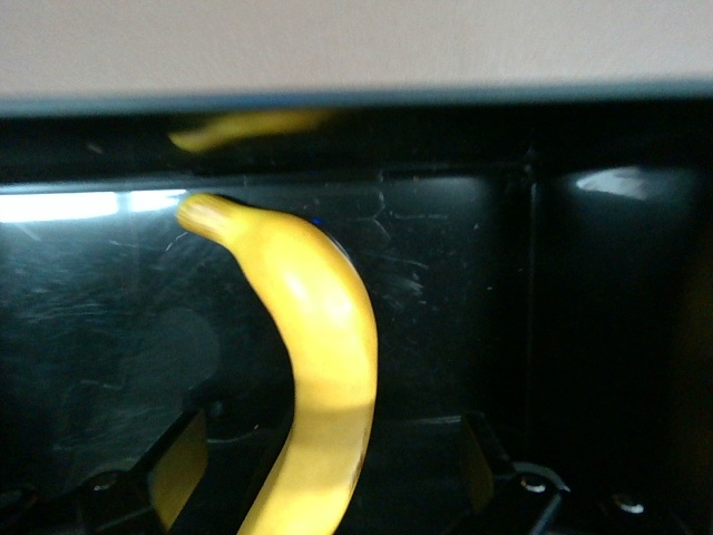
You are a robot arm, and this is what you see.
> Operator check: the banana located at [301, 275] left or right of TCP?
Left
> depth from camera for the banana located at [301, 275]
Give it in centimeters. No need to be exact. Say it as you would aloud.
Sixteen centimetres
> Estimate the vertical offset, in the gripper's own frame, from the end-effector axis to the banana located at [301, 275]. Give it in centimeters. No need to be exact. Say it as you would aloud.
Six centimetres up
